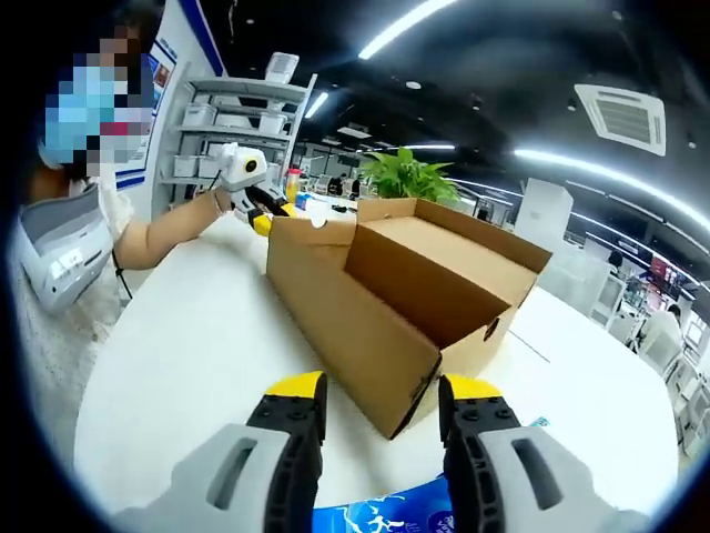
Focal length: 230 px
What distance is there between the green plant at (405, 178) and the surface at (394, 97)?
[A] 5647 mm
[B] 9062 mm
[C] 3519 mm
C
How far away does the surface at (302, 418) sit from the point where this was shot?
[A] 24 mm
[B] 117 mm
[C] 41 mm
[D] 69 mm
D
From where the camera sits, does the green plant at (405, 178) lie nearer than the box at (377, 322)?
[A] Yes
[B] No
B
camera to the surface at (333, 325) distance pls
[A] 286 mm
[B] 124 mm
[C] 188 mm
C
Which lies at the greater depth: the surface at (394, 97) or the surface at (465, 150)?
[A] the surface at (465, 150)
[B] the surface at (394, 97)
A
